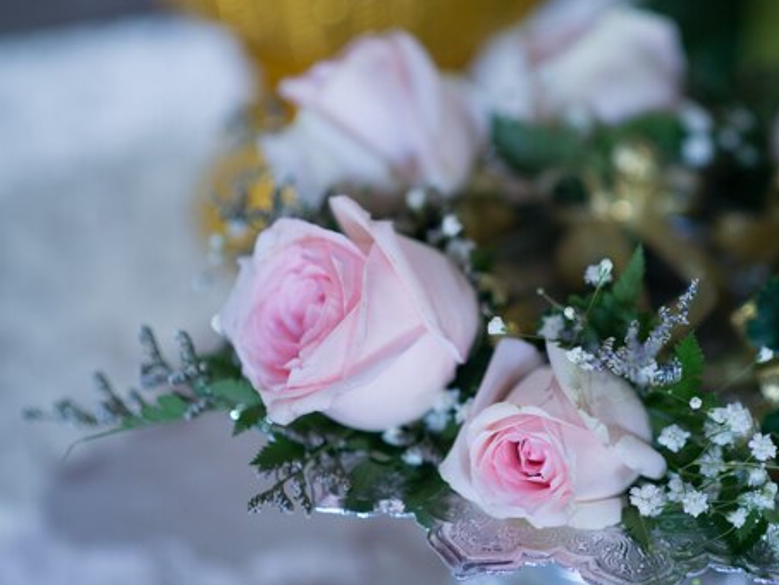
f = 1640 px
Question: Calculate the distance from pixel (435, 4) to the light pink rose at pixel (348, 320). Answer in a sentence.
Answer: I'd say 270 mm.

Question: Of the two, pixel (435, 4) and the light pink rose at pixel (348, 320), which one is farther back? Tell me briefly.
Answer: Pixel (435, 4).

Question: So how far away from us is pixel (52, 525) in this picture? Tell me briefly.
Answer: Roughly 489 mm from the viewpoint.

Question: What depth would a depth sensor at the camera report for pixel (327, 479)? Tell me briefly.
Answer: Around 382 mm.

